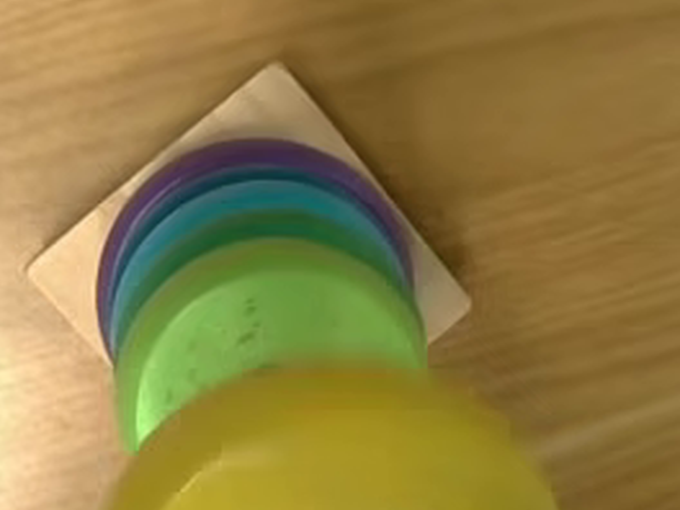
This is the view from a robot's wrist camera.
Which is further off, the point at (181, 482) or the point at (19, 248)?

the point at (19, 248)

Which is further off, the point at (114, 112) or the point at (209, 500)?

the point at (114, 112)

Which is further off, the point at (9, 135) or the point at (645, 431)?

the point at (645, 431)

